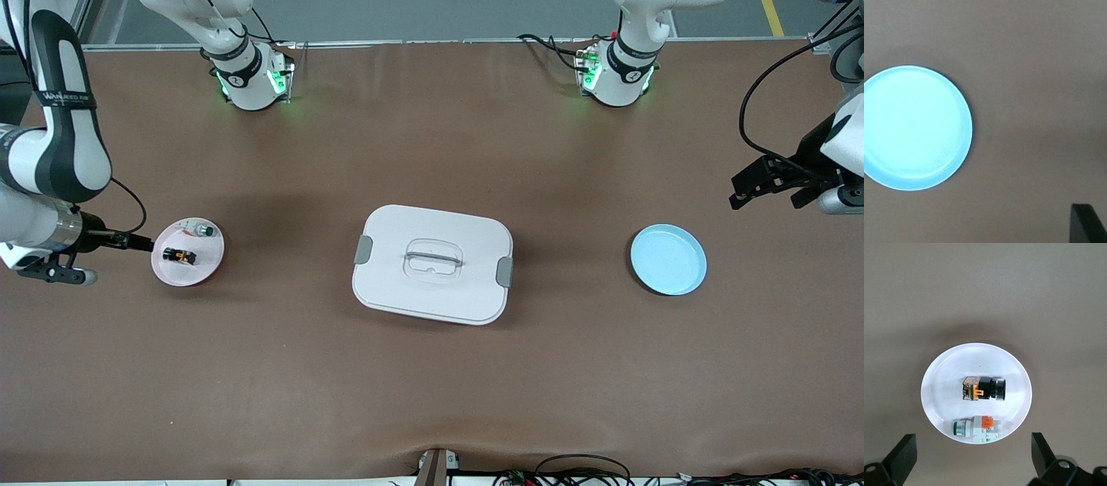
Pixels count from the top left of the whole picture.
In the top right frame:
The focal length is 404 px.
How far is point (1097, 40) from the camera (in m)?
0.60
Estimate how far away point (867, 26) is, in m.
0.60
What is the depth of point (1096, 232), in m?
0.13
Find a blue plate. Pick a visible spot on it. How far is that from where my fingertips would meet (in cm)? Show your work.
Where the fingertips would meet: at (951, 226), depth: about 16.4 cm
Blue plate: at (908, 128), depth: about 60.5 cm
Ahead = object depth - fingertip depth = 60.5 - 16.4 = 44.1 cm
Right of the fingertips: about -9.0 cm
Down from the fingertips: about 1.9 cm
Straight-line distance = sqrt(ahead^2 + right^2 + down^2) = sqrt(44.1^2 + (-9.0)^2 + 1.9^2) = 45.0 cm
